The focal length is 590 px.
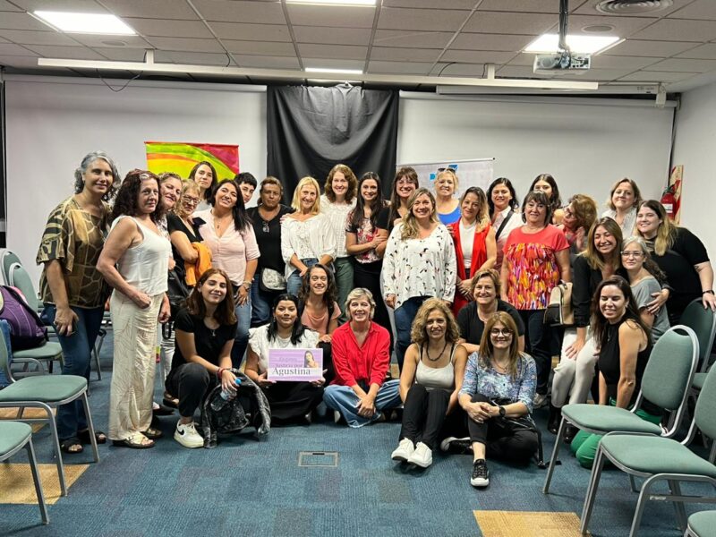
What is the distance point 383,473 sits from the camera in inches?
115

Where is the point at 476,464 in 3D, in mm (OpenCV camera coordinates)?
(569, 939, 2852)

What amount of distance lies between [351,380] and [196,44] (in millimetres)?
3189

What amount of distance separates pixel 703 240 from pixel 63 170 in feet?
22.2

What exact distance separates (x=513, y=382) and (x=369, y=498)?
101cm

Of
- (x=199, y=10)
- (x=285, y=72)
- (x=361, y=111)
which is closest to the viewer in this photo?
(x=199, y=10)

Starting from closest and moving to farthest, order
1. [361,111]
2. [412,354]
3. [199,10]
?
[412,354] → [199,10] → [361,111]

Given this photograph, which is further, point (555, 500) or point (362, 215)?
point (362, 215)

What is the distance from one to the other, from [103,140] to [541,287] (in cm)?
497

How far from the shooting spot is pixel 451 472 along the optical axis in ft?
9.70

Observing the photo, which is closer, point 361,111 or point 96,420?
point 96,420

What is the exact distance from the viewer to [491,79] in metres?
5.26

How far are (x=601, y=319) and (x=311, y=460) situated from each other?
65.6 inches

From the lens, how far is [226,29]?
4.53m

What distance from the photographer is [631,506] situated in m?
2.61

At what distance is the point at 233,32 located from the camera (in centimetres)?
461

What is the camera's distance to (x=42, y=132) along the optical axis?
250 inches

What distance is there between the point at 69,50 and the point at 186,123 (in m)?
1.39

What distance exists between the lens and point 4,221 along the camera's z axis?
6426mm

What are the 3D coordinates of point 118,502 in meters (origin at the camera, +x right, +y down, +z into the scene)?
(-1.02, 1.00, 2.53)

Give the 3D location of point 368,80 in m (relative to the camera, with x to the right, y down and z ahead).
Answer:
(0.09, -1.67, 5.29)

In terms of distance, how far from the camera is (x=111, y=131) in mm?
6398

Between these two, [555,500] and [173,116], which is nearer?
[555,500]
